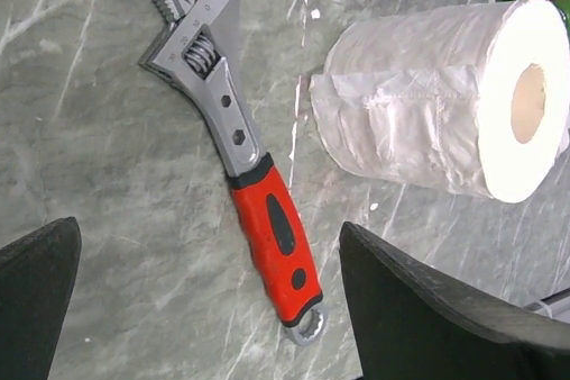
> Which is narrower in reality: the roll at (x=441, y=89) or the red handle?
The red handle.
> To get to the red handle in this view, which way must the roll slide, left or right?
Left.
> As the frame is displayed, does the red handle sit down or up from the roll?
Down.
